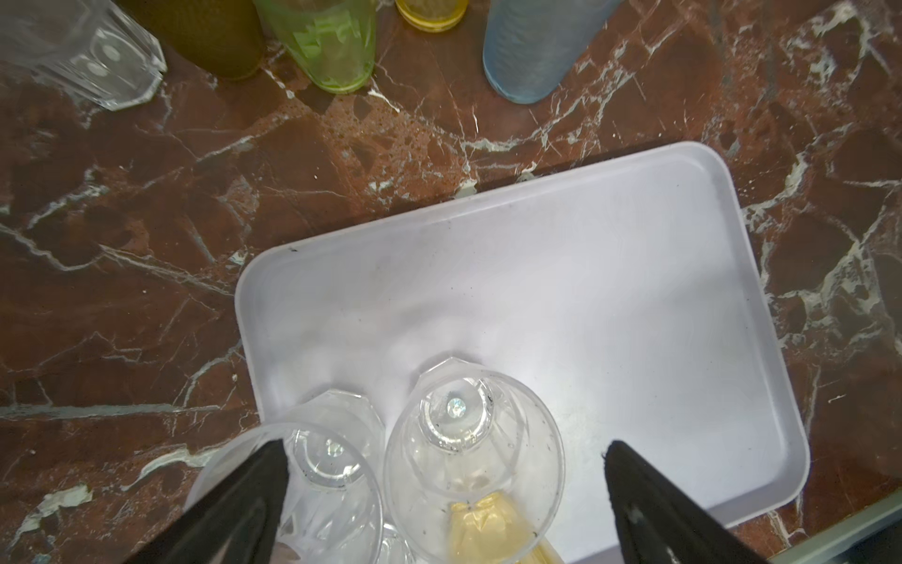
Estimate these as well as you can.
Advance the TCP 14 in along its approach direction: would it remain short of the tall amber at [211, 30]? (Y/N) N
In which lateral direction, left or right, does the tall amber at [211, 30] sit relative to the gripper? left
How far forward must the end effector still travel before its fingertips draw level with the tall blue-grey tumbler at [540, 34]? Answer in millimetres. 166
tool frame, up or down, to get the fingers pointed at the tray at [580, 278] down
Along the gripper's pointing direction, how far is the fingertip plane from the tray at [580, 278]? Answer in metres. 0.159
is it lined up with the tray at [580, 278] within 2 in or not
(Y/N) N
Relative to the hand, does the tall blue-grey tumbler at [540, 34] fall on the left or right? right
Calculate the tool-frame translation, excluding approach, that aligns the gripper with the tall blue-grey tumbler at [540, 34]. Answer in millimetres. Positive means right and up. 56, 125
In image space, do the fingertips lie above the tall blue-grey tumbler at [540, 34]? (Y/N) N
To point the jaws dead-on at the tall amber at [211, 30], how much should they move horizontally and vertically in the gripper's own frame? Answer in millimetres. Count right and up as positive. -139, 128
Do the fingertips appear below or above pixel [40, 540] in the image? above
